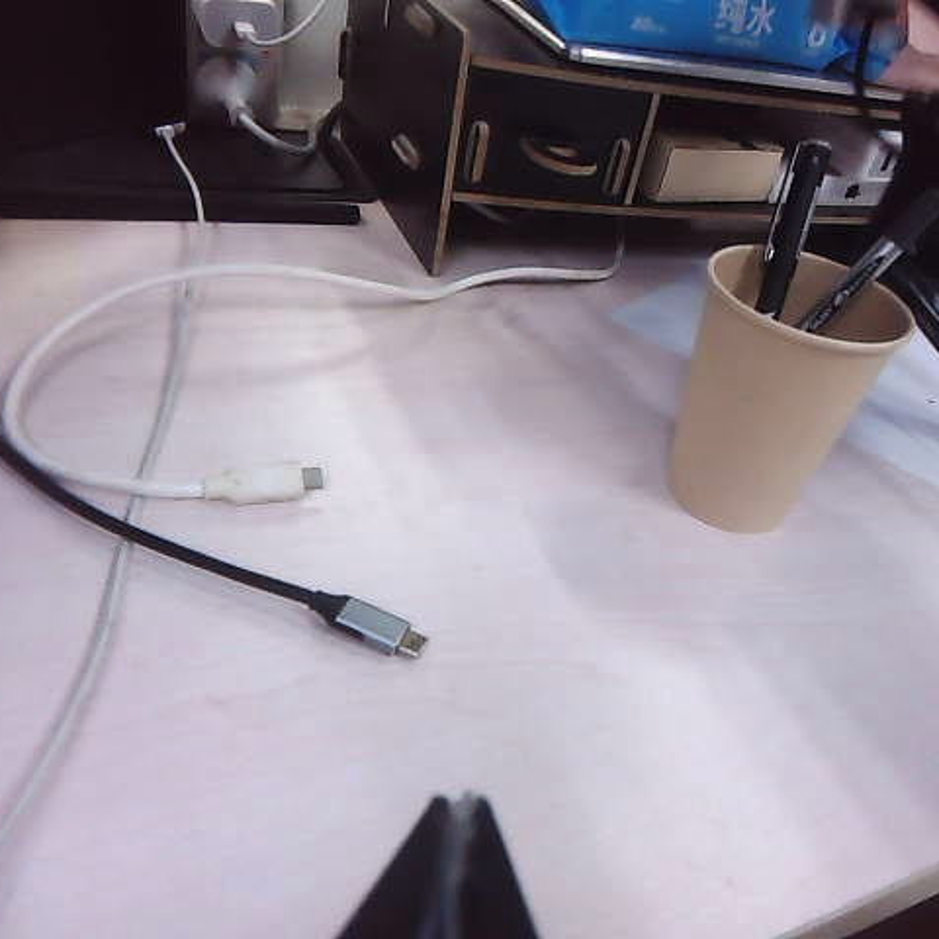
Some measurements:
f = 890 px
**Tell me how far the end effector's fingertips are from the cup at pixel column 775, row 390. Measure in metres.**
0.237 m

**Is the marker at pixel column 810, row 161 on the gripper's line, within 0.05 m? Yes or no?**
No

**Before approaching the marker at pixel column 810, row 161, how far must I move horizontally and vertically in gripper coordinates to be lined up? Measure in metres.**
0.098 m to the right and 0.023 m up

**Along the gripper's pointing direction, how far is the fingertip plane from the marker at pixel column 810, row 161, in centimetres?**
26.2 cm

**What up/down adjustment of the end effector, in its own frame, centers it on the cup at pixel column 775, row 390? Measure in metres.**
0.044 m down

